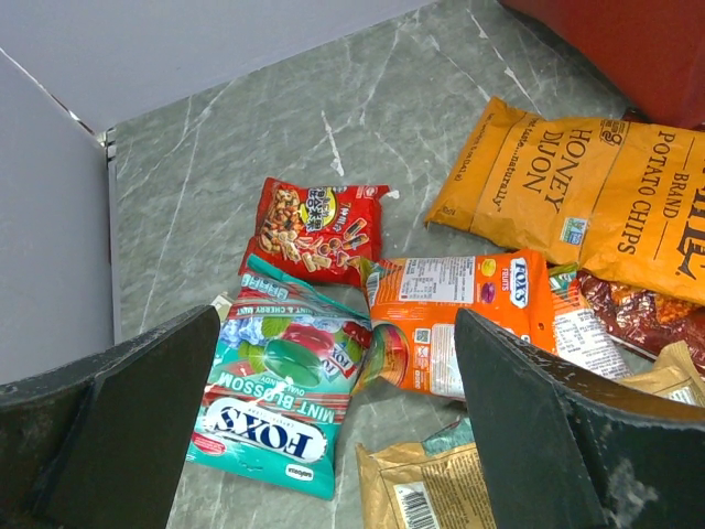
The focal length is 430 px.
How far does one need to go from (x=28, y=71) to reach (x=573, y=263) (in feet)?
2.11

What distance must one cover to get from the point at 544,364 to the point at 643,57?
15.90 inches

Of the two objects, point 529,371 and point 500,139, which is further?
point 500,139

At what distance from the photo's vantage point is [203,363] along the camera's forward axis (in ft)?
0.45

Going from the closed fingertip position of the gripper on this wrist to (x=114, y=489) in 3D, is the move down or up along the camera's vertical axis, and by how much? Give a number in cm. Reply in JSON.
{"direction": "down", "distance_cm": 2.7}

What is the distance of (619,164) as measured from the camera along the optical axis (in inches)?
15.38

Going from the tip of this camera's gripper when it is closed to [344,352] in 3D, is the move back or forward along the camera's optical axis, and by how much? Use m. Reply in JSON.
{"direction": "forward", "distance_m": 0.218}

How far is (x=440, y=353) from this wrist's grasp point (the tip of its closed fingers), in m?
0.20

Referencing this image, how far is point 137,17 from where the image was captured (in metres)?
0.50

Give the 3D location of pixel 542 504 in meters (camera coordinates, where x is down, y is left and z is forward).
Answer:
(0.044, -0.036, 0.080)

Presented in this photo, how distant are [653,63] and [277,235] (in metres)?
0.37

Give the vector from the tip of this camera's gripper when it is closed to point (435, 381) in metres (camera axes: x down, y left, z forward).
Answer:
(0.068, -0.063, 0.179)

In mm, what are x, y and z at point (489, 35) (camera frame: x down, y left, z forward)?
(-286, -171, 529)

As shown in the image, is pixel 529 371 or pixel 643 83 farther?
pixel 643 83

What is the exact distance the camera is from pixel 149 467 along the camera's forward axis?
4.03 inches

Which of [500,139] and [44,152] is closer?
[500,139]

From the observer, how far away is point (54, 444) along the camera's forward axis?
7.0cm

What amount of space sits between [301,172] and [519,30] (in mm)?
321

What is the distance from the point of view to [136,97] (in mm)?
584

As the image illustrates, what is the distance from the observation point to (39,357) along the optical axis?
0.38 m

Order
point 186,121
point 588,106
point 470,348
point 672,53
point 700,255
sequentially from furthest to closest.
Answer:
point 186,121
point 588,106
point 672,53
point 700,255
point 470,348

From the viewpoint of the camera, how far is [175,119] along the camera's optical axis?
579 millimetres

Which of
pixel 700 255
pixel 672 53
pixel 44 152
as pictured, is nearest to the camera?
pixel 700 255

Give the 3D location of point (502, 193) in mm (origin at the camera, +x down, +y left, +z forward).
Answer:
(-67, -138, 392)

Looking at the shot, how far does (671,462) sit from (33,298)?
1.601 feet

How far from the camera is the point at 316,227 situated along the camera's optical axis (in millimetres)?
428

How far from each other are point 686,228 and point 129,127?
649 millimetres
